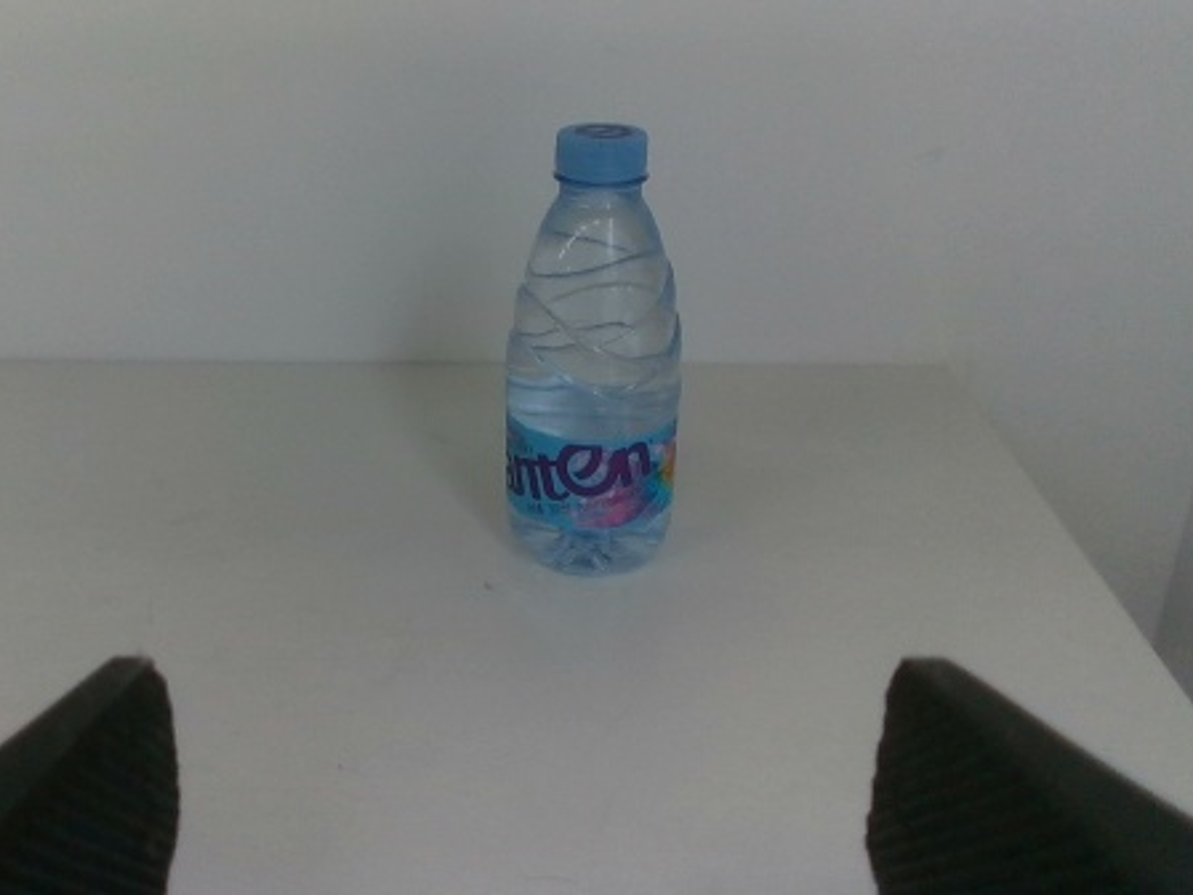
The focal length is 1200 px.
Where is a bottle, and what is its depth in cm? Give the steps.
Location: (592, 339)
Edges: (593, 123), (593, 574)
Span in pixels = 574 - 123 = 451 px
Physical span: about 16.6 cm
Depth = focal length * physical span / span in pixels = 1200 * 16.6 / 451 = 44.2 cm
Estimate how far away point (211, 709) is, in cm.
39.2
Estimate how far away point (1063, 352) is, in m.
0.633
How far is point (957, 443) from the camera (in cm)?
56.3
